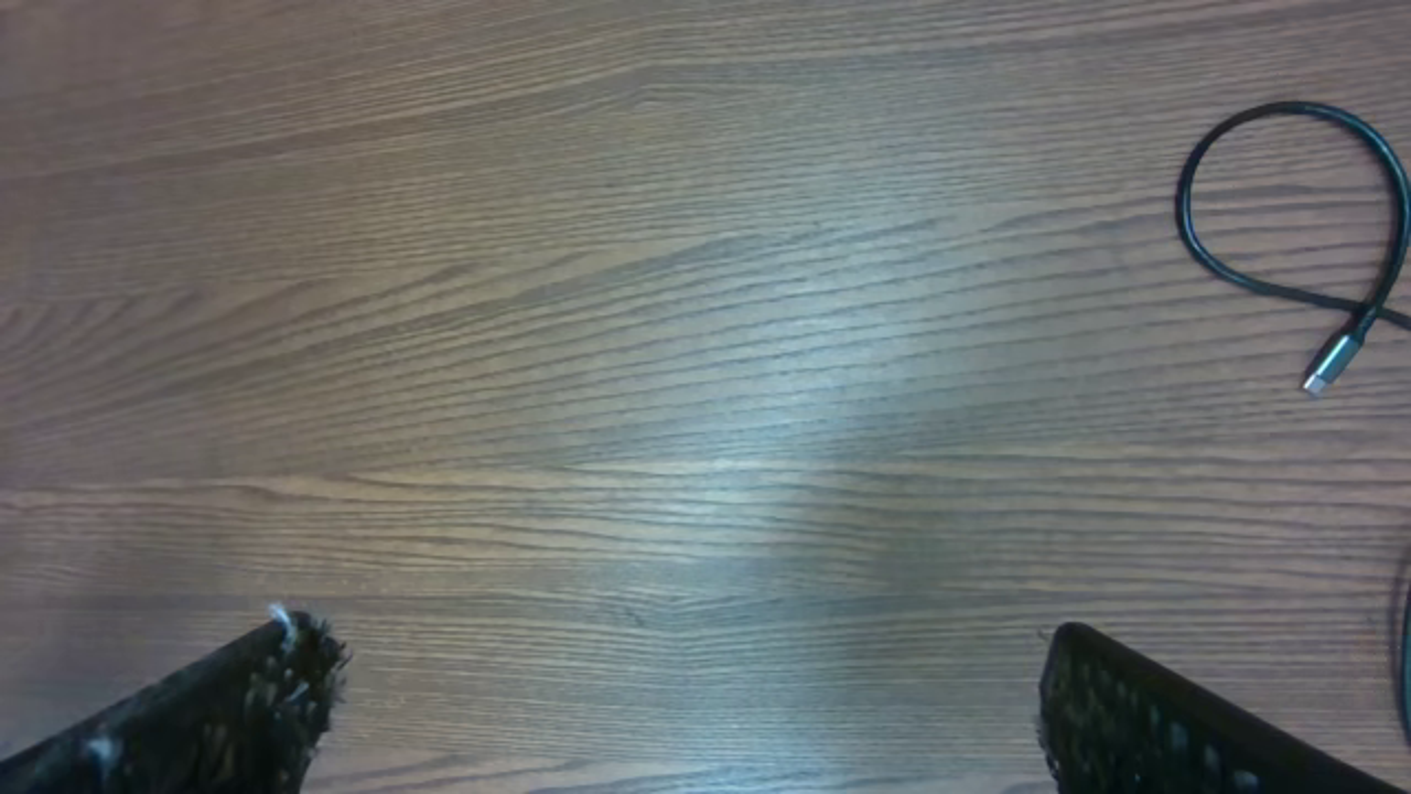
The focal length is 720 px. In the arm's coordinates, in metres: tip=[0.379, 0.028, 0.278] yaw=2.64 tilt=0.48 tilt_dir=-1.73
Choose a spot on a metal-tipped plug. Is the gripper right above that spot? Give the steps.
Metal-tipped plug: pixel (1339, 349)
Going straight down, the gripper lands at: (795, 474)
Offset right in the picture ≈ 0.249 m
Offset up in the picture ≈ 0.064 m
Picture right, in the arm's axes = (cos(yaw), sin(yaw)) = (cos(2.64), sin(2.64)) = (-0.877, 0.481)
Picture up, in the arm's axes = (-sin(yaw), cos(yaw)) = (-0.481, -0.877)
Move = offset right × picture right + offset up × picture up = 0.249 × (-0.877, 0.481) + 0.064 × (-0.481, -0.877) = (-0.249, 0.064) m
New position = tip + move = (0.379, 0.028) + (-0.249, 0.064) = (0.130, 0.092) m
Length of the move = √((-0.249)² + 0.064²) = 0.257 m
Lined up (within 0.02 m)? 0.257 ≥ 0.02, so no
